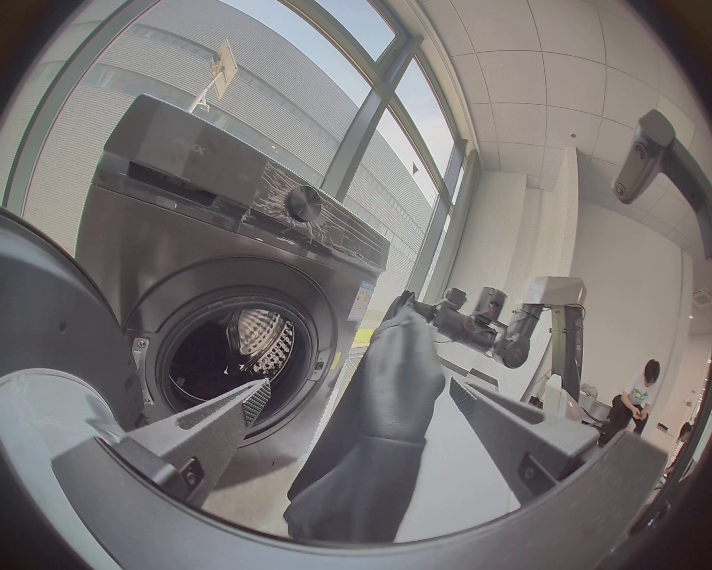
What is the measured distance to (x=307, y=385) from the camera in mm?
461

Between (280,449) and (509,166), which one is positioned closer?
(280,449)

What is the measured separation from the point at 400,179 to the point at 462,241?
135.9cm

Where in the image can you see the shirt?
[377, 423]

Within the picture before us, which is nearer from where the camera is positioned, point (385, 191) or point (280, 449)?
point (280, 449)

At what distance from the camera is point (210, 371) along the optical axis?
1.347ft

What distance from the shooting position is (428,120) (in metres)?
1.48

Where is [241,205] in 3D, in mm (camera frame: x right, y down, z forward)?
(-154, -106, 224)

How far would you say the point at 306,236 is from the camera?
318mm

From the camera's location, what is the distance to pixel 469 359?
2172mm

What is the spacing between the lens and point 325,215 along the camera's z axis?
33.8 cm

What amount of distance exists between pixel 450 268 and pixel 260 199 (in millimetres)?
2360

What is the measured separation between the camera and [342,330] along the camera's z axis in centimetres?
48.5

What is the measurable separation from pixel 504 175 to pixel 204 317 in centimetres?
337.5

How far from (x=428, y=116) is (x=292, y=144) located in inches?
60.99

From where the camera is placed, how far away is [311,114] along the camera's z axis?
2.686 feet

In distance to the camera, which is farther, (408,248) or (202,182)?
(408,248)

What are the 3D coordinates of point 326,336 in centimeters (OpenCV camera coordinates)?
(-7.1, 12.6, 45.5)
